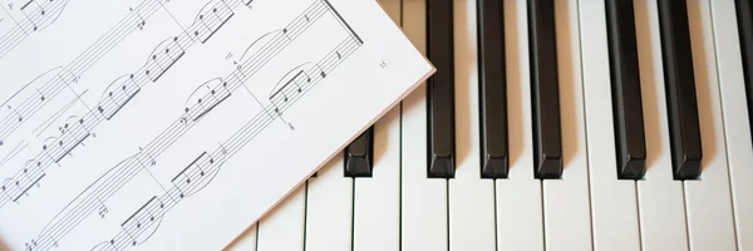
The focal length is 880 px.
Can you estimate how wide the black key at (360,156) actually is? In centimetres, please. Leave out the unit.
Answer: 1.4
